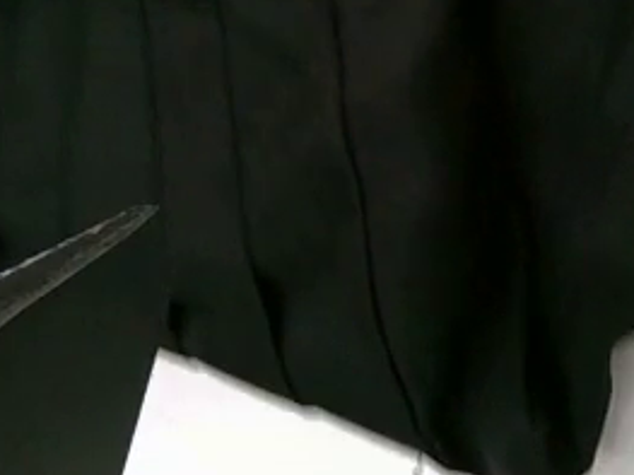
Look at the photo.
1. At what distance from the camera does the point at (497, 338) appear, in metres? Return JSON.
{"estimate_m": 0.254}
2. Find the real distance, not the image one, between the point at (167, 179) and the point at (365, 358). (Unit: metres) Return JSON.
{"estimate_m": 0.088}
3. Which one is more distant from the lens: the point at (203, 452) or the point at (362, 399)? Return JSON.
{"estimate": "point at (203, 452)"}
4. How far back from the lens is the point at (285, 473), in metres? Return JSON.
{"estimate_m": 0.340}
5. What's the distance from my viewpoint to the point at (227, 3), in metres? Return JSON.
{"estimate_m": 0.273}
